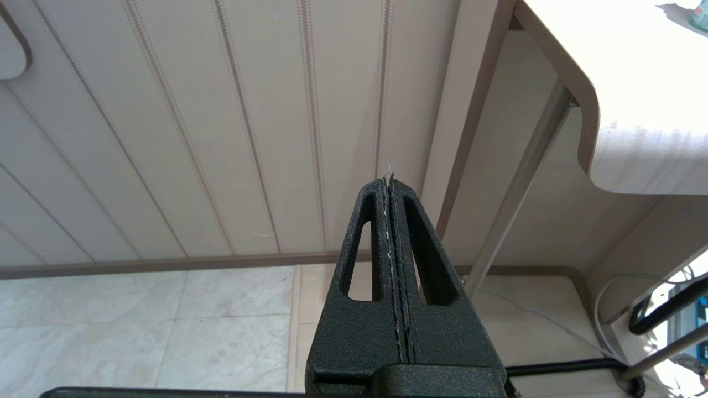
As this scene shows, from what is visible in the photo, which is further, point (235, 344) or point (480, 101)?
point (235, 344)

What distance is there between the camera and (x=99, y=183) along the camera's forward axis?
0.77 m

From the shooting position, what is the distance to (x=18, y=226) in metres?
0.87

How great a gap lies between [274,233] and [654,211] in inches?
33.62

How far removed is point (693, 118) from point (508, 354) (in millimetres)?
768

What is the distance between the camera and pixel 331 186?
2.641 feet

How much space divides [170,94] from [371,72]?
1.138 ft

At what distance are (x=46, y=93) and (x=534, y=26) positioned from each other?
2.432ft

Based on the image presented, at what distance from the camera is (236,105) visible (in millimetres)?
643

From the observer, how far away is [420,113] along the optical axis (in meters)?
0.67

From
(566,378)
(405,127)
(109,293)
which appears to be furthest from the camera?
(109,293)

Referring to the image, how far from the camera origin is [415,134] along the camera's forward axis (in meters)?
0.71

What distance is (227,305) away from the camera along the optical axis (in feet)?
3.03

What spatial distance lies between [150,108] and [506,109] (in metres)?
0.64

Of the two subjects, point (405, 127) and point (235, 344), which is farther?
point (235, 344)

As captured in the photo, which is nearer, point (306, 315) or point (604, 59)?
point (604, 59)

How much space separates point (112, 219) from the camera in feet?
2.81

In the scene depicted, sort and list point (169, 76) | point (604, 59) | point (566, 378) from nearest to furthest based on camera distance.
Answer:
point (604, 59)
point (169, 76)
point (566, 378)

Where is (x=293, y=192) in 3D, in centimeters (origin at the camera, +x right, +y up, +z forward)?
(-13.0, 3.0, 81.2)

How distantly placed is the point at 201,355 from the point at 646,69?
3.058 ft

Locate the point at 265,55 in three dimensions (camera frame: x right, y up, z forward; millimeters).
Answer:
(-138, 240, 577)

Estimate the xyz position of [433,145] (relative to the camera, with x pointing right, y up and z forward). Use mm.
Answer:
(160, 118, 701)

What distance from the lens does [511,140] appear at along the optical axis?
669mm
